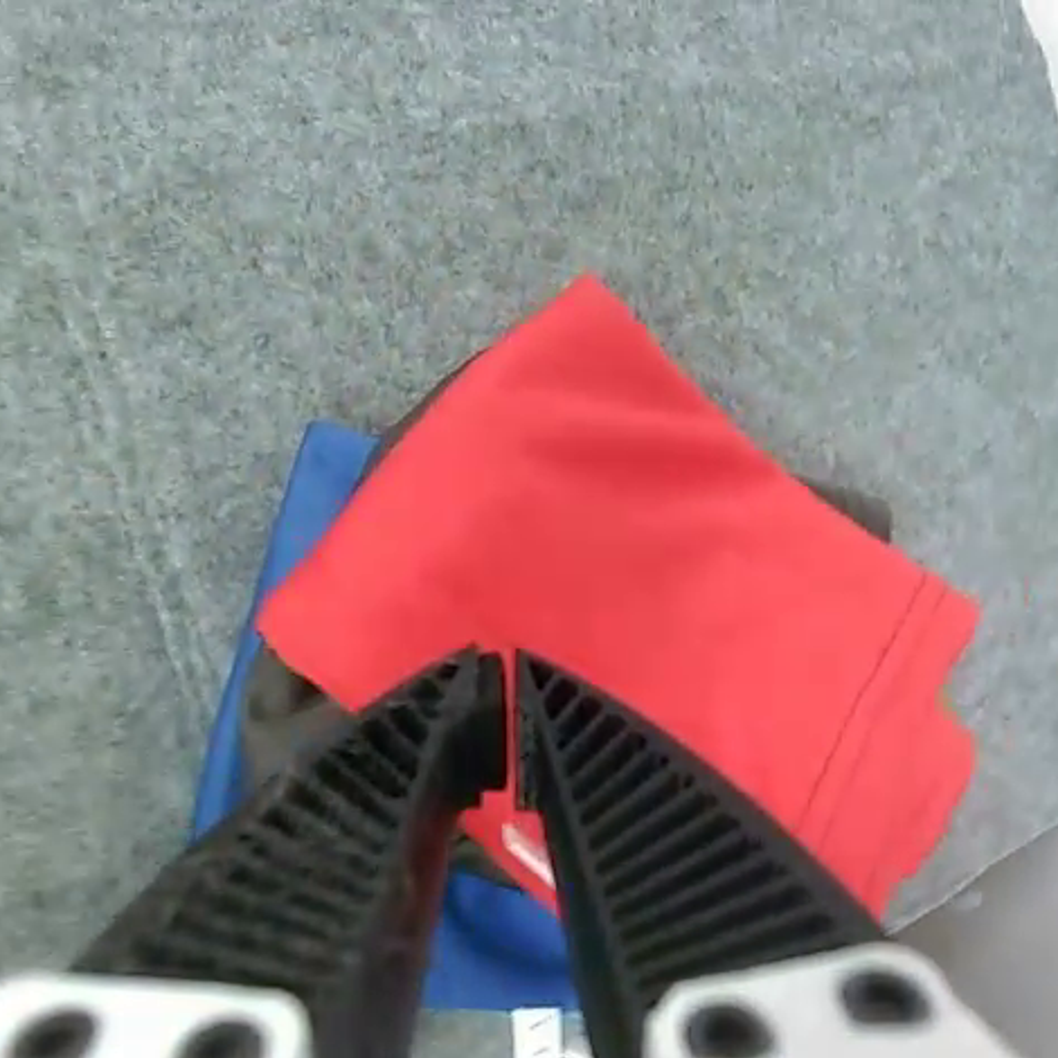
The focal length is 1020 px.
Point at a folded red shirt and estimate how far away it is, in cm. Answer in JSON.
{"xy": [638, 566], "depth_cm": 26.8}
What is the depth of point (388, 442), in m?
0.270
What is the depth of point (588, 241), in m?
0.346
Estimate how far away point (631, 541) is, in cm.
26.8
